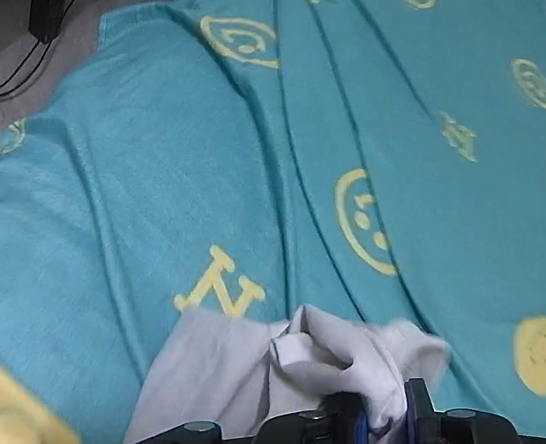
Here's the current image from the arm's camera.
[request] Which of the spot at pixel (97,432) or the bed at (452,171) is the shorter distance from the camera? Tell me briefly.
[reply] The spot at pixel (97,432), I think.
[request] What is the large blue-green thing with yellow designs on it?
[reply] A patterned sheet or cloth
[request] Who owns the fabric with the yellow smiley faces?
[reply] The photo can't tell
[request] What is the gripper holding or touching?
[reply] A pale, whitish cloth
